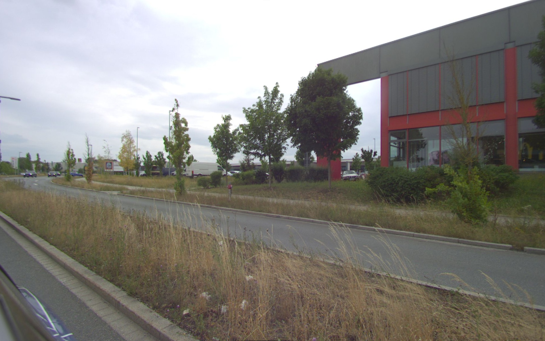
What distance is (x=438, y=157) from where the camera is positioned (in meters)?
21.4

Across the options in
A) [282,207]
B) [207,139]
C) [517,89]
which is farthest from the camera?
[207,139]

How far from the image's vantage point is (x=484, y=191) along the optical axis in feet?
25.8

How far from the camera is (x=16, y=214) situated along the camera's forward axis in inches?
333

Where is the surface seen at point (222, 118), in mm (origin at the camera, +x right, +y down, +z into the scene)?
(-4168, -4507, 25593)

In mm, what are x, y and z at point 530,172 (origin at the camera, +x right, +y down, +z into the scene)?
(16189, 150, 17448)

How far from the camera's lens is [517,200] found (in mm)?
12393

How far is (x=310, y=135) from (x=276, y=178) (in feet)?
32.7

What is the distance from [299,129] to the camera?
64.7 ft

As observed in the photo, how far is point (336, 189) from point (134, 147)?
3253cm

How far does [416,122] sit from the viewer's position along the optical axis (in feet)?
71.5

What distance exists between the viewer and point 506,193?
13.5 m

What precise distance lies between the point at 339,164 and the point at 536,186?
46.6 ft

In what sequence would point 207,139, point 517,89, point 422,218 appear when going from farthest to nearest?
point 207,139 → point 517,89 → point 422,218

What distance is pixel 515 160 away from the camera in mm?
17969

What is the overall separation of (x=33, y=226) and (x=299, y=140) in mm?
13843

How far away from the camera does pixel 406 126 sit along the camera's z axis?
22.2 m

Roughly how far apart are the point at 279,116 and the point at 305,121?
5440 mm

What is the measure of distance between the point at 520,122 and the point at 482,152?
13802mm

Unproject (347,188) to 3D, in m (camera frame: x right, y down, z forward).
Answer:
(5.26, 1.21, 18.82)

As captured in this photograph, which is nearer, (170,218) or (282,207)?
(170,218)

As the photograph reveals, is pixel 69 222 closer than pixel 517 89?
Yes
